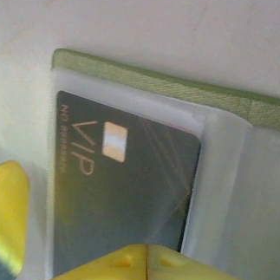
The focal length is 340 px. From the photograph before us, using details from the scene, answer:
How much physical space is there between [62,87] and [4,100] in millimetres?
50

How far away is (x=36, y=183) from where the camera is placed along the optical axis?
15.8cm

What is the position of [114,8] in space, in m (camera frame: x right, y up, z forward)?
(-0.008, 0.042, 0.108)

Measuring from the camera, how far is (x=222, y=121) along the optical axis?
3.54 inches

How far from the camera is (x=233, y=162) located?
0.09 m

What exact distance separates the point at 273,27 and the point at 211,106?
0.03m

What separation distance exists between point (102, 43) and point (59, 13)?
0.02 metres

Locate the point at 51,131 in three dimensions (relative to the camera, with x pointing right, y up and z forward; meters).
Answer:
(-0.033, 0.003, 0.127)

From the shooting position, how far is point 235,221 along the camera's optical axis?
0.09 metres

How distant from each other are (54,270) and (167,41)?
0.11 m

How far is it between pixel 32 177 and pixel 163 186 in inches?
3.24

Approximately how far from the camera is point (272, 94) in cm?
8.5

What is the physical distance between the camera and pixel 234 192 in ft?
0.30

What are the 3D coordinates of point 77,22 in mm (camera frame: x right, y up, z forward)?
(-22, 41, 119)

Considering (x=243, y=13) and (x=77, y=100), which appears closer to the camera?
(x=243, y=13)

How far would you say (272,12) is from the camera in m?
0.08

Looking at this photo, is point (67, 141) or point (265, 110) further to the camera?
point (67, 141)

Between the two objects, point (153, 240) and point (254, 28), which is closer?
point (254, 28)

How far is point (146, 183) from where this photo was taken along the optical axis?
10.3 cm

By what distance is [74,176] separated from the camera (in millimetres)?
122

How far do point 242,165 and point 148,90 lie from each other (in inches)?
1.42
